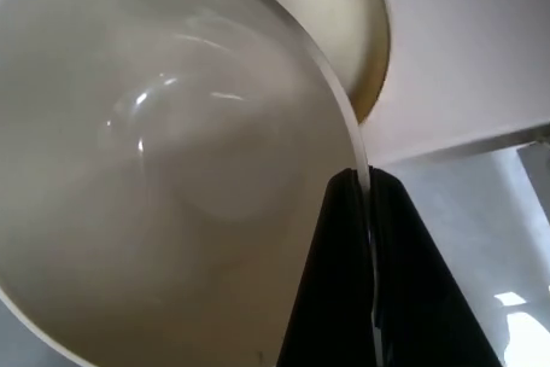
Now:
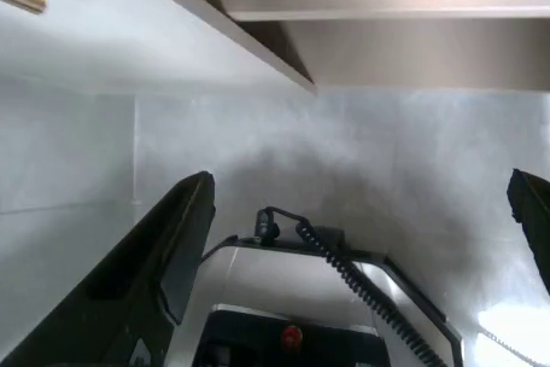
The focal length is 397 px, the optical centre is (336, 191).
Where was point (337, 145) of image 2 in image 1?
hidden
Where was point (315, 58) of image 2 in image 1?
hidden
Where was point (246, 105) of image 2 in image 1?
hidden
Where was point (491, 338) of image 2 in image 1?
out of view
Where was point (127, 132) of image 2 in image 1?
hidden
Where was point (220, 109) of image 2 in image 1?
hidden
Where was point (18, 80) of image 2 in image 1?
out of view
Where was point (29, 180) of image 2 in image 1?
out of view
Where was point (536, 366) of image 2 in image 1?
out of view
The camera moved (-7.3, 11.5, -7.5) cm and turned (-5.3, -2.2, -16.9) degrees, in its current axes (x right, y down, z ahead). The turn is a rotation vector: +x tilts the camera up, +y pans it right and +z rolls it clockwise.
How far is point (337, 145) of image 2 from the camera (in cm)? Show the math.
Match in image 1: hidden, so can't triangulate
Depth ≈ 75.8 cm
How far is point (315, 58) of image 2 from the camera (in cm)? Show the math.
Match in image 1: hidden, so can't triangulate
Depth ≈ 59.0 cm
